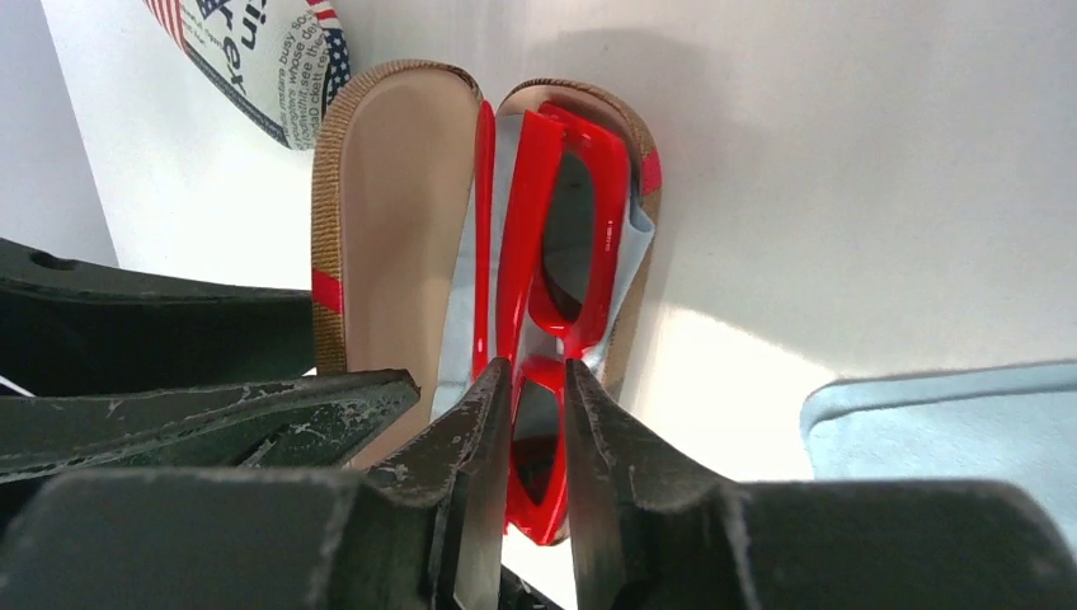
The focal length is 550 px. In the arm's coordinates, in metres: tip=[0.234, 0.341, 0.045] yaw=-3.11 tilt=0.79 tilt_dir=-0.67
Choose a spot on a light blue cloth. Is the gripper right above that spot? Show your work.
Light blue cloth: at (977, 425)
Going straight down, the gripper lands at: (611, 318)
Offset right in the image ≈ 0.097 m
Offset up in the image ≈ 0.001 m
Image right, in the arm's axes = (cos(yaw), sin(yaw)) = (cos(-3.11), sin(-3.11)) = (-1.000, -0.032)
Image up, in the arm's axes = (-sin(yaw), cos(yaw)) = (0.032, -1.000)
Move = offset right × image right + offset up × image up = 0.097 × (-1.000, -0.032) + 0.001 × (0.032, -1.000) = (-0.097, -0.004) m
New position = tip + move = (0.234, 0.341) + (-0.097, -0.004) = (0.137, 0.337) m
Distance to move = √((-0.097)² + (-0.004)²) = 0.097 m
Lined up (within 0.02 m)? 0.097 ≥ 0.02, so no
